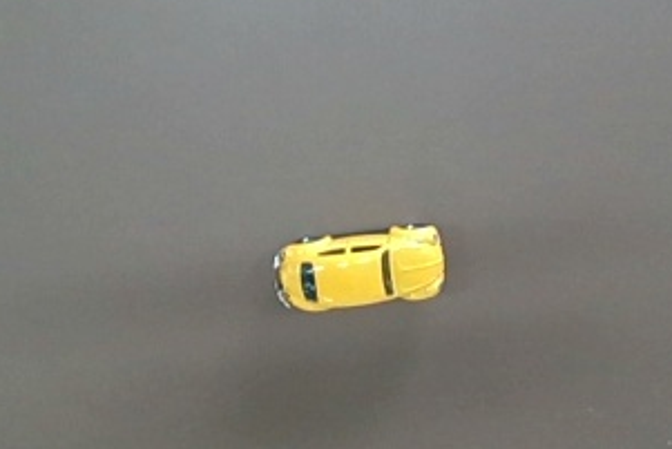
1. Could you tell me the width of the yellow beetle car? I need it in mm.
46 mm
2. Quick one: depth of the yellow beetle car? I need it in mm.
549 mm
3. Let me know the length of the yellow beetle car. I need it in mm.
109 mm
